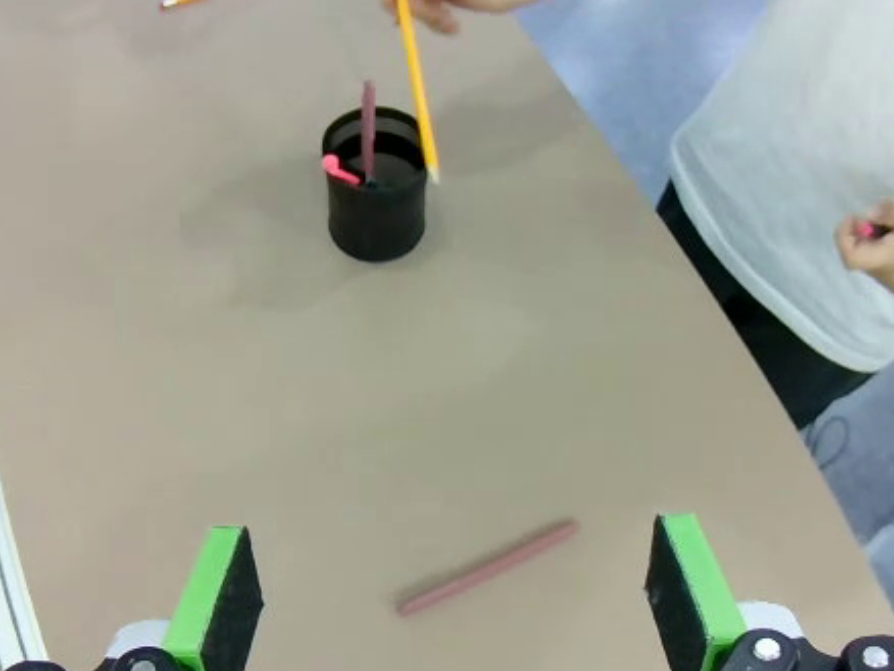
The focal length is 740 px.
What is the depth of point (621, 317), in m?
0.601
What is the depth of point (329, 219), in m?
0.597
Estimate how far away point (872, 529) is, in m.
1.475
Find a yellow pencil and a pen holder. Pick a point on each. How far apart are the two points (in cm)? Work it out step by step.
Yellow pencil: at (425, 121), depth ≈ 51.5 cm
Pen holder: at (374, 219), depth ≈ 55.9 cm
Gap in the image plane ≈ 7.6 cm
Depth gap = 55.9 - 51.5 = 4.4 cm
Straight-line distance = √(gap in the image plane² + depth gap²) = √(7.6² + 4.4²) = 8.8 cm
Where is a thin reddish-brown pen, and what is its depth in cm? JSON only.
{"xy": [566, 529], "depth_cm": 51.4}
